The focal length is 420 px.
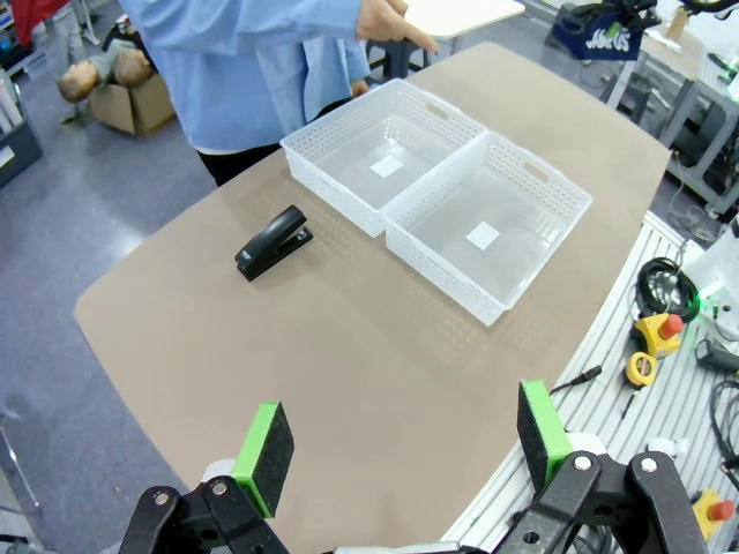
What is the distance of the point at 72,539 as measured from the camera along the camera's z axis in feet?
3.343

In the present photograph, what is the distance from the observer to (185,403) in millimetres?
482

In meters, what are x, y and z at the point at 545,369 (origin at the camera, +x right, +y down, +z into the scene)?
(0.239, 0.119, 0.537)

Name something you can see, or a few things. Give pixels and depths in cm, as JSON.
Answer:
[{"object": "stapler", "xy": [273, 242], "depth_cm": 56.2}]

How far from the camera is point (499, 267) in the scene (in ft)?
2.022

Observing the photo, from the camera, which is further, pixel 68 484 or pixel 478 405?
pixel 68 484

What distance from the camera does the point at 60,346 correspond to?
1.412 meters

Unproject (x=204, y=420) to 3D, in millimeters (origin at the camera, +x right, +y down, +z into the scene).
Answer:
(-207, 169, 472)

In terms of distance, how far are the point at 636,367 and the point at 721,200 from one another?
7.091 feet

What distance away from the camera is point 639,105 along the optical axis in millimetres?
2057

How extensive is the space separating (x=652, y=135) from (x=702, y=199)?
24.21 inches

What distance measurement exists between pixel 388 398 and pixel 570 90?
3.012 ft

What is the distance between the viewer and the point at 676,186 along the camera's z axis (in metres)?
2.126

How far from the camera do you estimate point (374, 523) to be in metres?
0.425

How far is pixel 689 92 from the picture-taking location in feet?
5.510

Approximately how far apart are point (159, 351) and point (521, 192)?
2.080 feet

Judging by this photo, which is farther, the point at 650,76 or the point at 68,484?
the point at 650,76

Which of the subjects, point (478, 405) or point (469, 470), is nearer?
point (469, 470)
